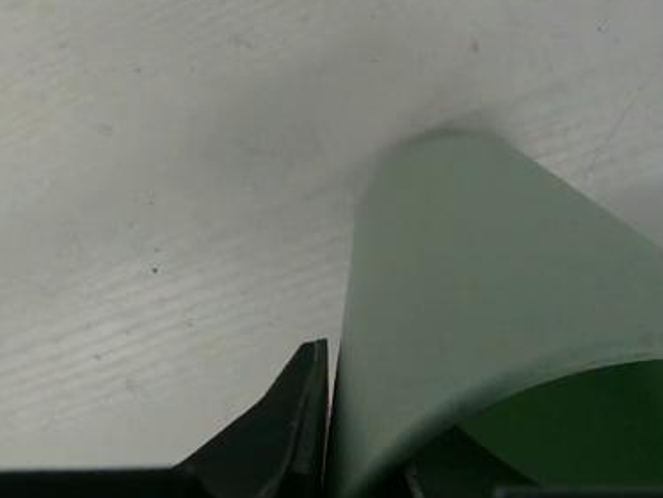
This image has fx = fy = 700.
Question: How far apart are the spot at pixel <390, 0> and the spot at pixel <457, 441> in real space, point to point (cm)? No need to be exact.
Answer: 14 centimeters

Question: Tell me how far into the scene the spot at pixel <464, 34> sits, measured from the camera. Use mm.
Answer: 202 millimeters

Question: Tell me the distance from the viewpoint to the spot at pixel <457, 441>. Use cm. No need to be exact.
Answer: 9 centimeters

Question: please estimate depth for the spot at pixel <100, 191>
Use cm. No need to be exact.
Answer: 22 centimeters

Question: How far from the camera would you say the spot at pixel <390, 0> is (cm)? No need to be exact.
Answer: 20 centimeters

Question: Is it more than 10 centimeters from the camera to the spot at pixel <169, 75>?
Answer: Yes

